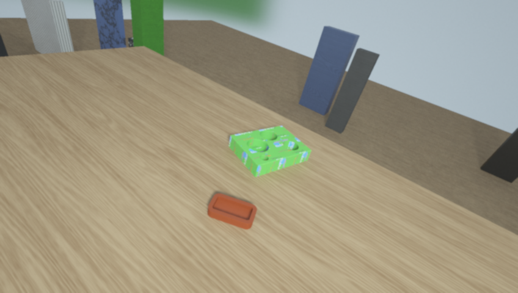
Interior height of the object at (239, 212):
8 mm
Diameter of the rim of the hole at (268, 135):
43 mm
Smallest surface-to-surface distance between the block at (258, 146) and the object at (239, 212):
86 mm
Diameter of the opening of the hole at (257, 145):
50 mm
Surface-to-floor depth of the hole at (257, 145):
19 mm
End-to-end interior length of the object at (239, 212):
64 mm
